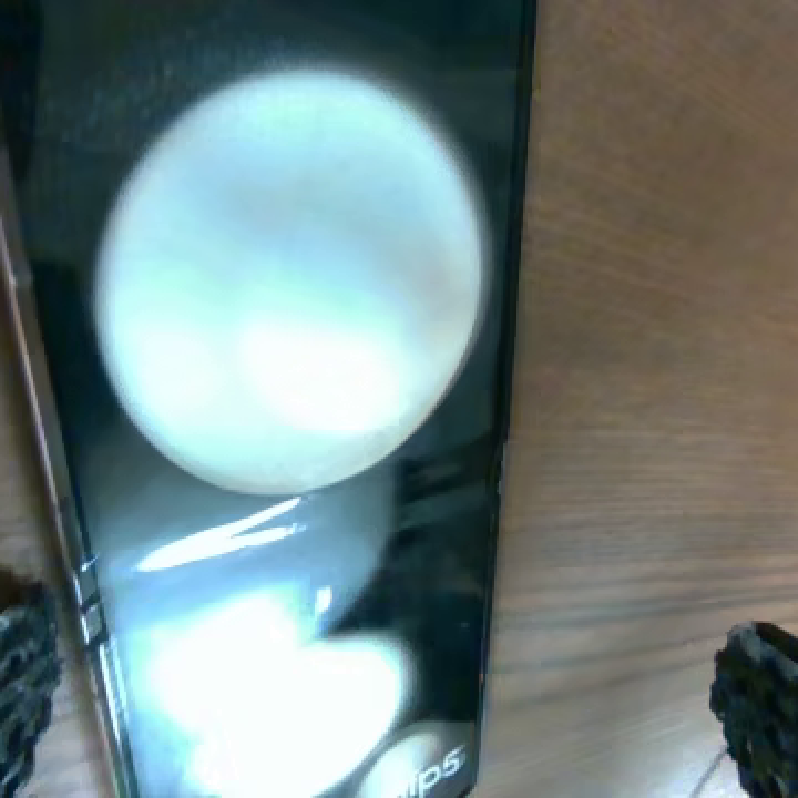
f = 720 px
Which side of the fingers is the phone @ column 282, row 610 on, and how far over?
-> Left: 0.7 in.
Along the approach axis, how far is the phone ahead of the jaws?
-> 0.6 in.
